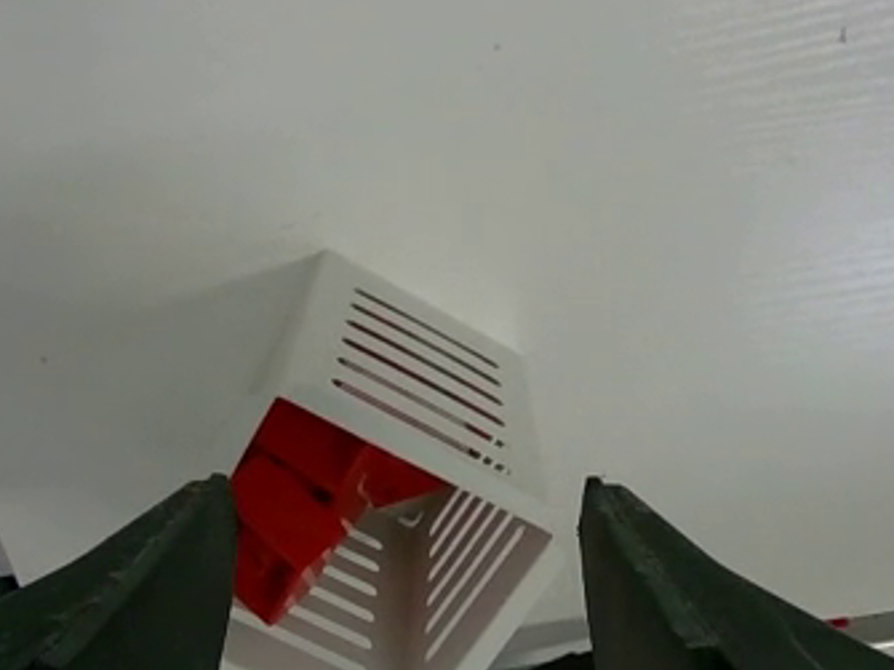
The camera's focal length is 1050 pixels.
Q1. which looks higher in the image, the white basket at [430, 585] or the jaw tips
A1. the jaw tips

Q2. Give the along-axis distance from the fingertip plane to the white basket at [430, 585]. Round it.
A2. 0.07 m

